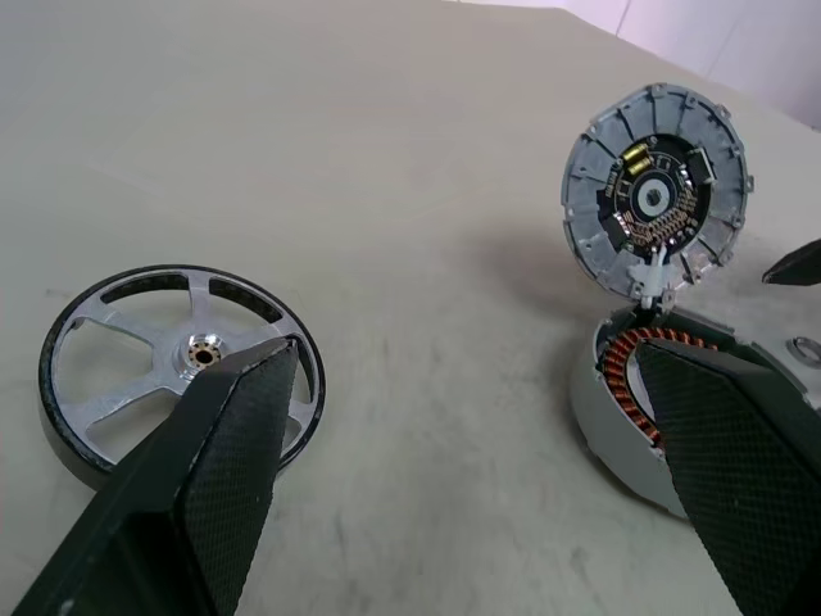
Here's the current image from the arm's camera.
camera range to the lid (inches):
7.9
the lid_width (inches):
3.2
